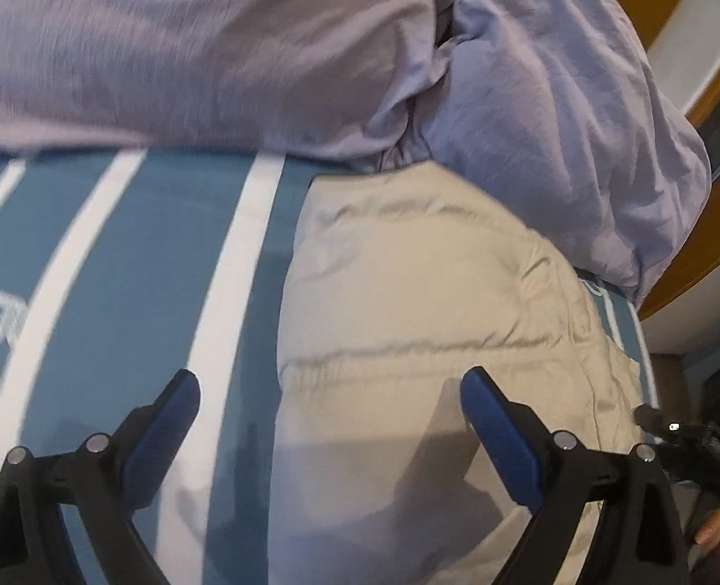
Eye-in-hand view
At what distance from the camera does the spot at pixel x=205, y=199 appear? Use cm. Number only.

24.5

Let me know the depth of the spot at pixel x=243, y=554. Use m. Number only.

0.139

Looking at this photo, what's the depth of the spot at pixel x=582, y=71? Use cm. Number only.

22.2

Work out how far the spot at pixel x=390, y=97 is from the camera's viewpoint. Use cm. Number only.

27.1

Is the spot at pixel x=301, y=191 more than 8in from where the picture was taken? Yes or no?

yes

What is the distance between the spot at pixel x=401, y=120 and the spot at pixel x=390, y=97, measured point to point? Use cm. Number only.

3.2

